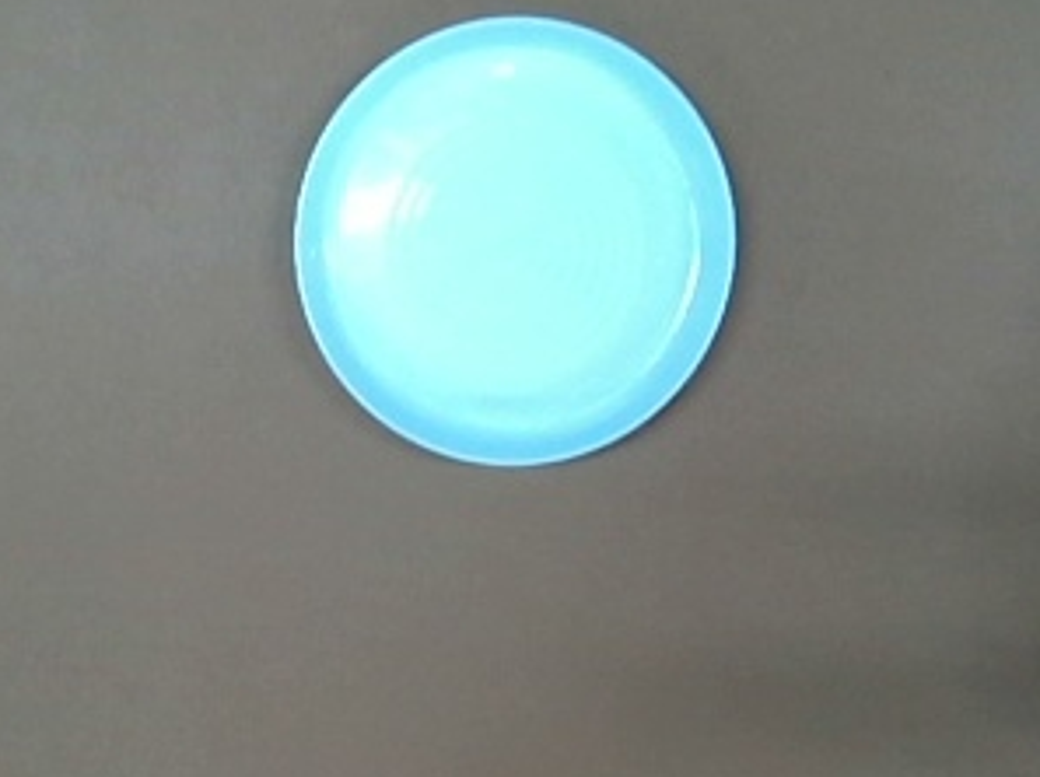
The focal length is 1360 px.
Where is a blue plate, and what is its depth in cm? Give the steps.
Pixel: (516, 229)
Opposite edges: (516, 19), (516, 463)
Size in the image = 463 - 19 = 444 px
Real size ~ 18.5 cm
Distance = focal length * real size / size in the image = 1360 * 18.5 / 444 = 56.7 cm
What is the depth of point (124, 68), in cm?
58.5
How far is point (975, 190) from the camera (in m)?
0.571
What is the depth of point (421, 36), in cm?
57.6
